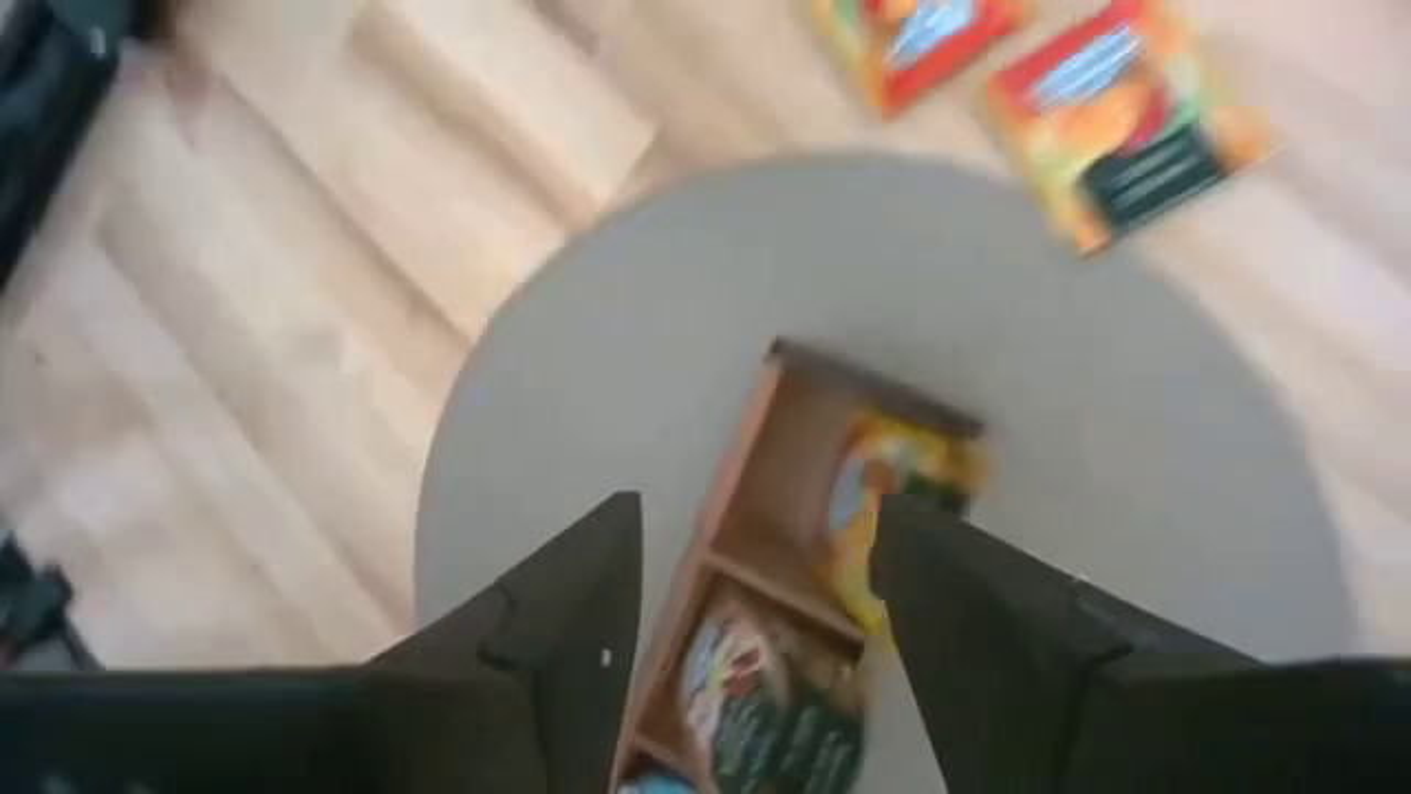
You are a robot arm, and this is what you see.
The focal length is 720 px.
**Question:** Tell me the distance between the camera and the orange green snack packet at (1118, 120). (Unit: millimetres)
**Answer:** 248 mm.

